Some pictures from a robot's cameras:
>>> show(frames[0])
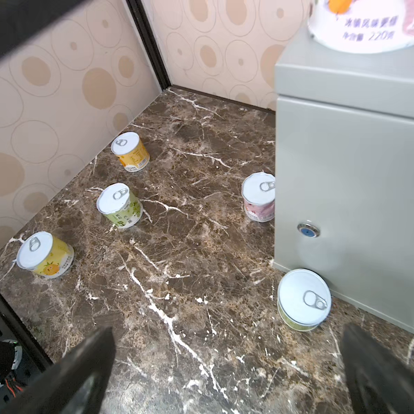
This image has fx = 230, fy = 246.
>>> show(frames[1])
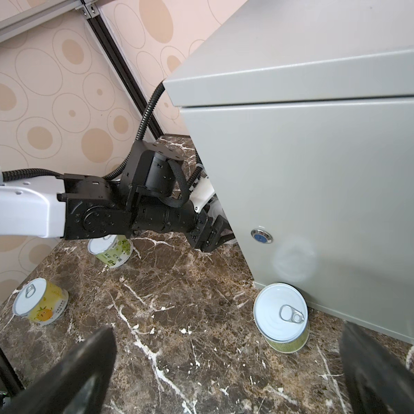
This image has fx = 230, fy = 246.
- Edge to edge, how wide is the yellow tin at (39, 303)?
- roughly 9.5 centimetres
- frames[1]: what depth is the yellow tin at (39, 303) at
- Around 47.4 centimetres.
